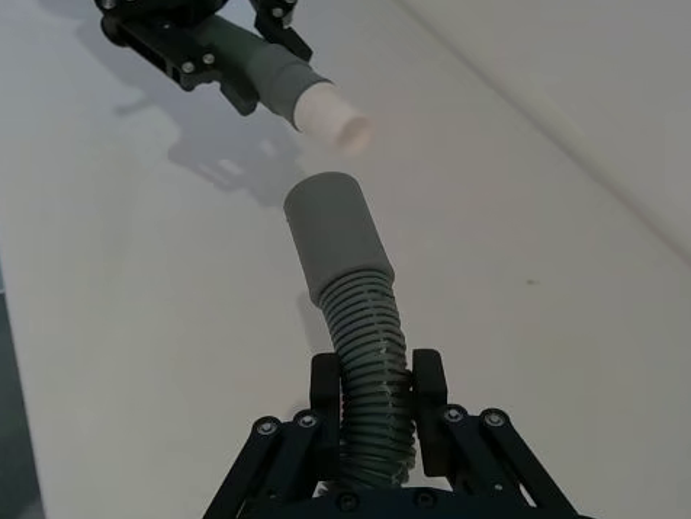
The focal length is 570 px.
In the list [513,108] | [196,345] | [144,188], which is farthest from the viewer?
[513,108]

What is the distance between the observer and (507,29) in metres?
0.61

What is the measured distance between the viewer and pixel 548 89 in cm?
56.3

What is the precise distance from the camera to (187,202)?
417mm

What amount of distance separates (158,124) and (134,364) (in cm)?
22.7

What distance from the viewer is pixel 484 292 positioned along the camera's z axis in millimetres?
390

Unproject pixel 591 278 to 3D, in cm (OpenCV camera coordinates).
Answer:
(17.6, 1.3, 40.7)

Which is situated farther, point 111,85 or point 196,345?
point 111,85

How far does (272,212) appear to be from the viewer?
41.7 cm

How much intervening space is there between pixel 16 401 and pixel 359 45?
0.89 metres

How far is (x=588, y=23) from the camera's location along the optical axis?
51.5 cm

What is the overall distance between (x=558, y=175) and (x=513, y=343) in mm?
181

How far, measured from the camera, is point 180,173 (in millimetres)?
435

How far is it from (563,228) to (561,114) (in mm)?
167

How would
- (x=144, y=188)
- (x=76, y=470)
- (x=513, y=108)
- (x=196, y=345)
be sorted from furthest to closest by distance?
(x=513, y=108) → (x=144, y=188) → (x=196, y=345) → (x=76, y=470)

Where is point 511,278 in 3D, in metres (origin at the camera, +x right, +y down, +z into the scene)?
(0.116, 0.013, 0.400)

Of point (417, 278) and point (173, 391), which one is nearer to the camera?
point (173, 391)

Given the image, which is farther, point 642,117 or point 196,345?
point 642,117

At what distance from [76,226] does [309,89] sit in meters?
0.25

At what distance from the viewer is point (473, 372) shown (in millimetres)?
351

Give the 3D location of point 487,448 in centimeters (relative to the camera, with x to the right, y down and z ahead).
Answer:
(3.5, 4.6, 14.1)

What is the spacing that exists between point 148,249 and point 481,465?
11.96 inches

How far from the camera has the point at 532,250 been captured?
0.42 m
